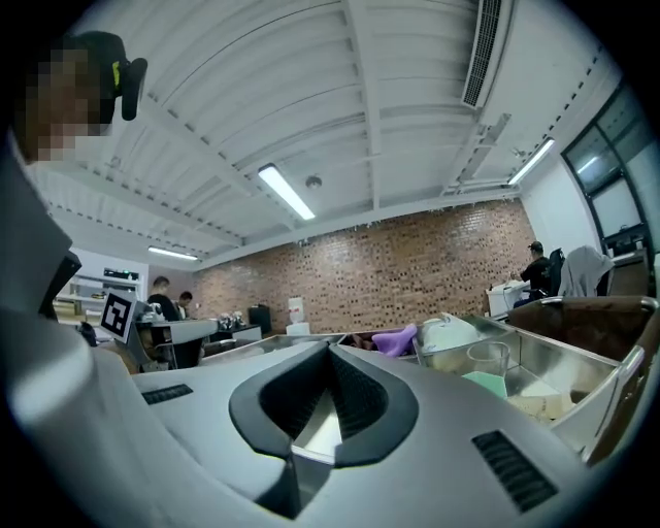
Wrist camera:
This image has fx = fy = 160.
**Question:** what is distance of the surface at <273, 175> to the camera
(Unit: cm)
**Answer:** 178.7 centimeters.

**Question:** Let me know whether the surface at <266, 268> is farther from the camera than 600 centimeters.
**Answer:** No.

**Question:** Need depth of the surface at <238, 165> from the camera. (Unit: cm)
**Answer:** 209.1 centimeters.

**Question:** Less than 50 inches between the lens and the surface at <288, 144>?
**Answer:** No.

